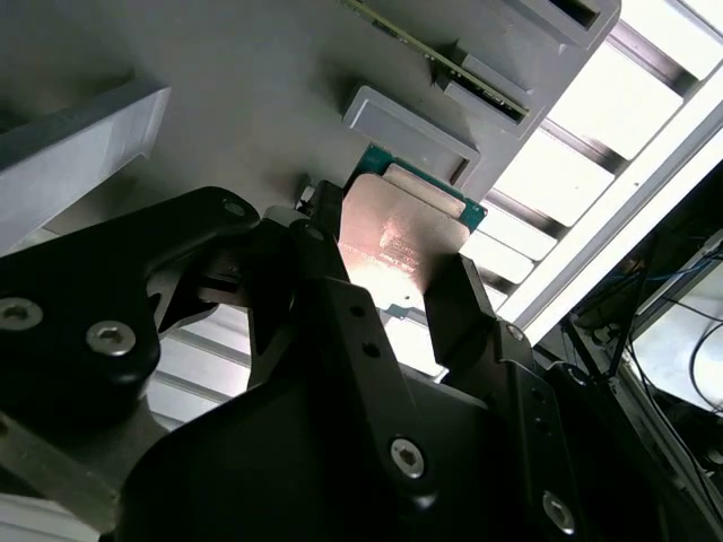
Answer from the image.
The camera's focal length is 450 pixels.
camera-to-surface at (355, 281) distance (cm): 15.4
the surface at (696, 383) distance from viewpoint (cm): 127.0
distance from camera to the surface at (449, 254) (cm): 14.9
measured depth of the surface at (629, 69) (cm): 18.4
